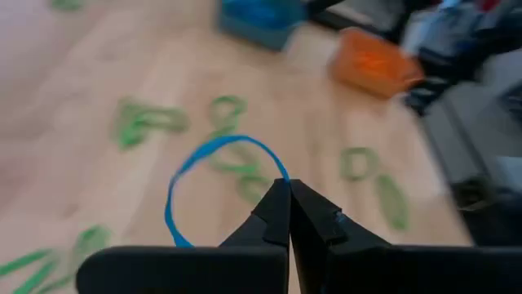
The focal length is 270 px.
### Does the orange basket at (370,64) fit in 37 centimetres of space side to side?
Yes.

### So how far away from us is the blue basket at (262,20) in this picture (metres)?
0.48 metres.

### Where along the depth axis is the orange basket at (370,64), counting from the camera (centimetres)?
50 centimetres.

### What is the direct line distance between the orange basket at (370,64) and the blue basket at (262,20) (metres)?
0.22 metres.

